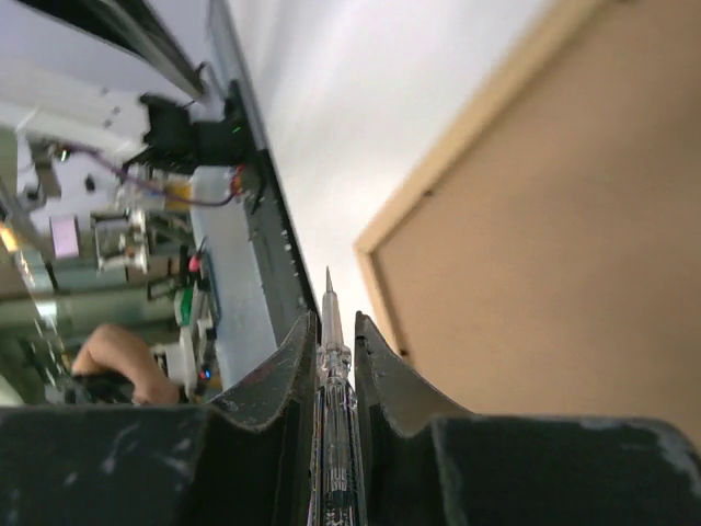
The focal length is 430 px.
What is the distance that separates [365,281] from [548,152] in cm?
16.1

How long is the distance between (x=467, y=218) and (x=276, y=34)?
0.354m

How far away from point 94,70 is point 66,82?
1.388ft

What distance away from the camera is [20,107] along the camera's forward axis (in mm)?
387

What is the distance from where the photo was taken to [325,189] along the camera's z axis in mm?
382

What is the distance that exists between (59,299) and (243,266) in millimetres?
3583

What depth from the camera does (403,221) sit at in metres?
0.268

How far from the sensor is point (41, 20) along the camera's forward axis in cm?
67.0

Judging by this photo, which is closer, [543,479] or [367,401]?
[543,479]

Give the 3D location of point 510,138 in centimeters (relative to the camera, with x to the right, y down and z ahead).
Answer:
(7.2, -5.7, 19.1)

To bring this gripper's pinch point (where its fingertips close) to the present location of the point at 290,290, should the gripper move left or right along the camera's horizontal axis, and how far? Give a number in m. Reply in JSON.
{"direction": "left", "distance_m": 0.063}

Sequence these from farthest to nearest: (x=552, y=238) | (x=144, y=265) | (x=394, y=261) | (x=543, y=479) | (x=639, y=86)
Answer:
(x=144, y=265) > (x=394, y=261) > (x=552, y=238) > (x=639, y=86) > (x=543, y=479)

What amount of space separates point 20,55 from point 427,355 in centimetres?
84.2

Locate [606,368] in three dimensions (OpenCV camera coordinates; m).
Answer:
(0.097, 0.039, 0.161)

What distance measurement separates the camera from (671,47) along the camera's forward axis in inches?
5.23

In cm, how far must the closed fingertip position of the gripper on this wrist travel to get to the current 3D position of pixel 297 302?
32.7

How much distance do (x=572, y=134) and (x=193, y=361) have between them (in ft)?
3.664

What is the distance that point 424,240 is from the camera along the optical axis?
0.253 metres

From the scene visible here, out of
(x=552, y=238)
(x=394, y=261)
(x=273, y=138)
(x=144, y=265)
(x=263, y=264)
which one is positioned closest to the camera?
(x=552, y=238)

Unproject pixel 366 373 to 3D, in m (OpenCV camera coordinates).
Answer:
(0.004, 0.025, 0.100)

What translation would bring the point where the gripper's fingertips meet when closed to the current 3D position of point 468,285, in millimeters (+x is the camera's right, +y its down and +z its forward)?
(65, -10, 74)

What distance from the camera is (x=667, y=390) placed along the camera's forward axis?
14.3 cm

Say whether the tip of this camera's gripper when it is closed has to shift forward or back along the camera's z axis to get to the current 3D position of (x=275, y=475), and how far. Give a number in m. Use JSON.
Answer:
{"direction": "back", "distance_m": 0.097}

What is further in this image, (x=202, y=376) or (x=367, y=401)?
(x=202, y=376)

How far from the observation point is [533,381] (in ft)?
0.627

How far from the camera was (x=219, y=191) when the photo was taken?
778mm

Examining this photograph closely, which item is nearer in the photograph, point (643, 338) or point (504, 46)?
point (643, 338)
